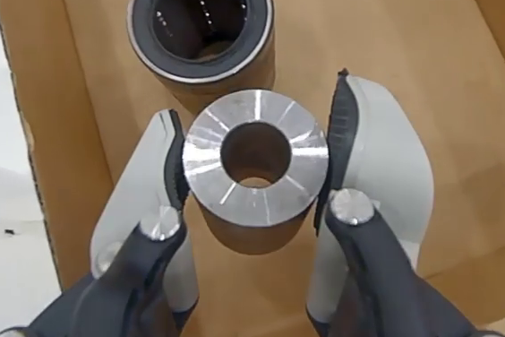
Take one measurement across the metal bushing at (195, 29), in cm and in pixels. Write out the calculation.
Actual size ≈ 4.9 cm
Endpoints: (134, 50), (273, 3)
Apparent size = √((273 - 134)² + (50 - 3)²) = 147 px
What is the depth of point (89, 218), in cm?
16.6
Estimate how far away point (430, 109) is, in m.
0.201
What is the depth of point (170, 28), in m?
0.165
